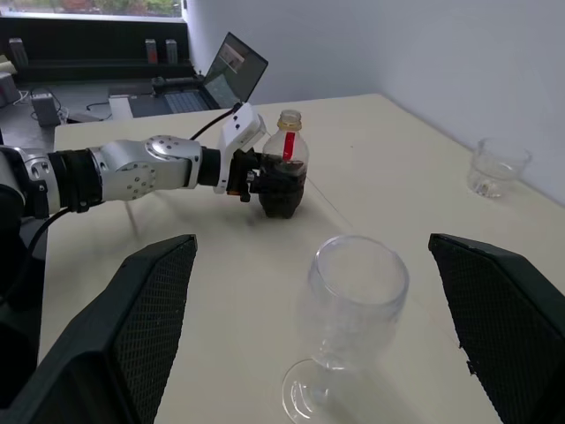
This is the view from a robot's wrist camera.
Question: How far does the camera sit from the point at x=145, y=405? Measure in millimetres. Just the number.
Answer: 67

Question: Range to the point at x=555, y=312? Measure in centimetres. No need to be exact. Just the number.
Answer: 6

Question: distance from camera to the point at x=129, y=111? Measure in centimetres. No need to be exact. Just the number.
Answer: 101

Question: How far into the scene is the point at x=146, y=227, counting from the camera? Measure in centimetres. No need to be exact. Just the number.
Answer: 47

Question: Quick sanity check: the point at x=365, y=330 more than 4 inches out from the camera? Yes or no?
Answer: Yes.

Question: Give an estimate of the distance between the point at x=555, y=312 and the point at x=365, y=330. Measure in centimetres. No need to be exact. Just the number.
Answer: 16

